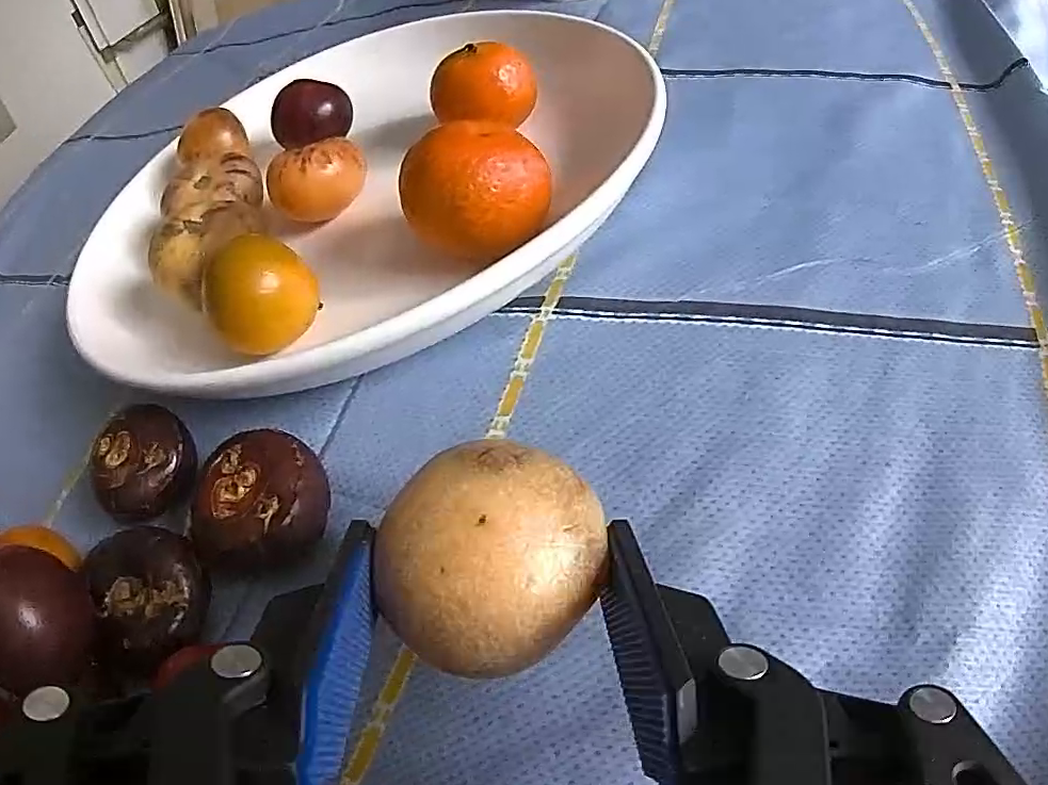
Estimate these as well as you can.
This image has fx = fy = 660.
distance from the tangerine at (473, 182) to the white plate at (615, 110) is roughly 3 inches
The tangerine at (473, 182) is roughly 2 inches across.
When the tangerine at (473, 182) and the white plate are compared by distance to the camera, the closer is the tangerine.
